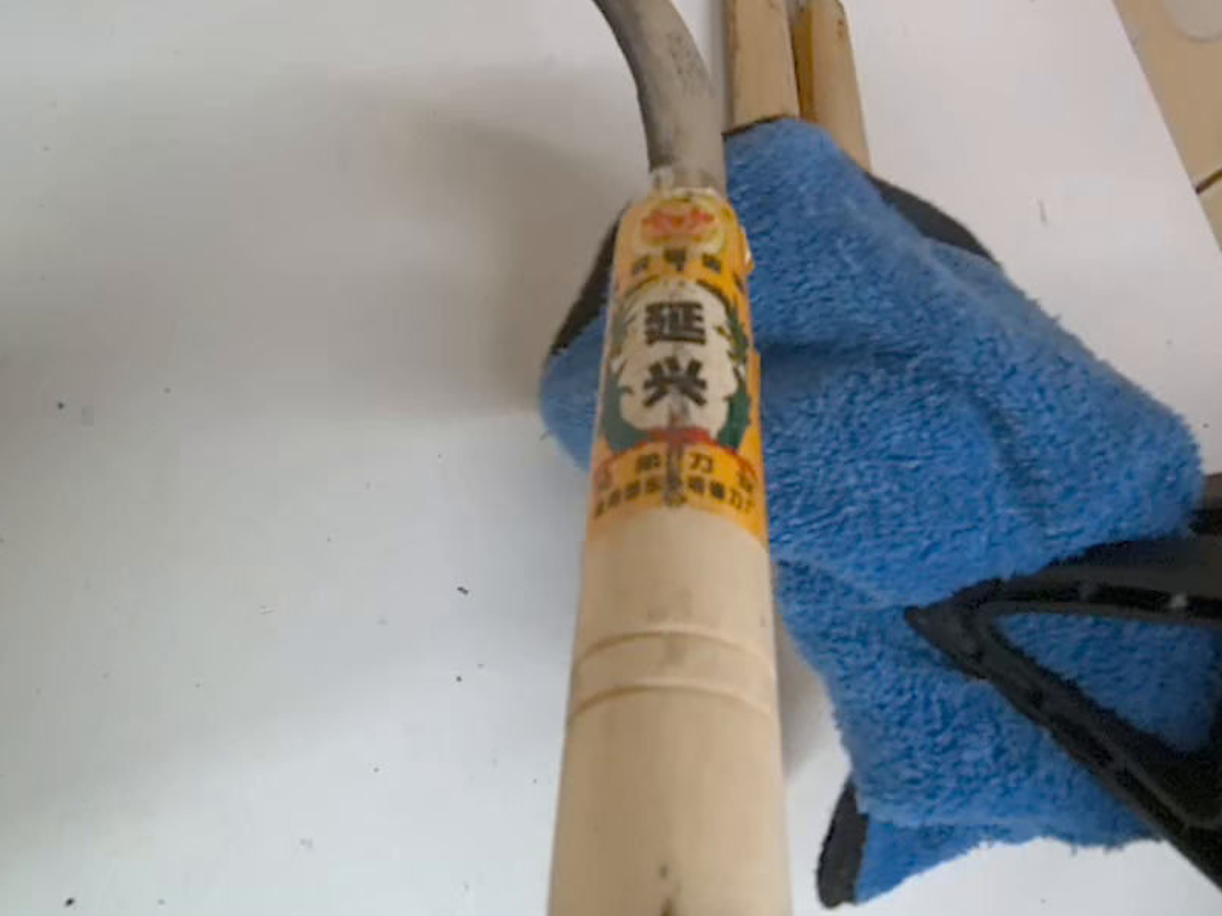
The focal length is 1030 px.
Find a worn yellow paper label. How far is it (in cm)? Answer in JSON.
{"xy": [677, 444], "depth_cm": 13.3}
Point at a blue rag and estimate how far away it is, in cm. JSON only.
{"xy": [964, 451], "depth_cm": 18.4}
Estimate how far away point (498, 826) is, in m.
0.242
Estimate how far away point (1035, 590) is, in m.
0.193
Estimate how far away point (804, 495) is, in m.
0.182
